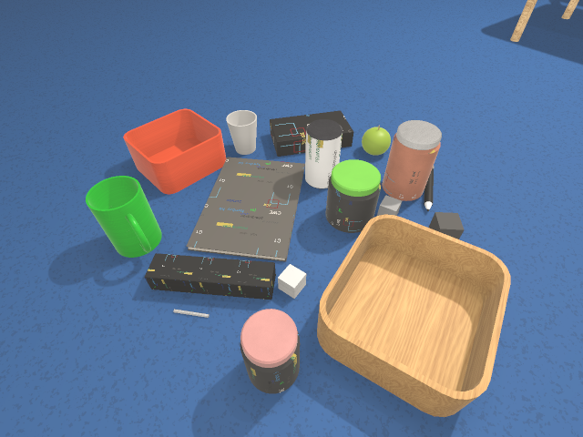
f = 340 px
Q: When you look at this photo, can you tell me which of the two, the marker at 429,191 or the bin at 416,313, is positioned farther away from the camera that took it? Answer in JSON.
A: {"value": "marker"}
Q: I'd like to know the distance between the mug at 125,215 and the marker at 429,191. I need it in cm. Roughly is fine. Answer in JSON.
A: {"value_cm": 53}
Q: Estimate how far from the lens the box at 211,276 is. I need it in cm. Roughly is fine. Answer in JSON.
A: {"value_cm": 49}
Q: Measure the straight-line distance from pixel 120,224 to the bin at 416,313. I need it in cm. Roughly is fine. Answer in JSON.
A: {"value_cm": 46}
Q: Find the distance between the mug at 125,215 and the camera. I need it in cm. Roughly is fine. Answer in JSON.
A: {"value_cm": 50}
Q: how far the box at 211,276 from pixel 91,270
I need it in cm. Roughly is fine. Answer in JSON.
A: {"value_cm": 21}
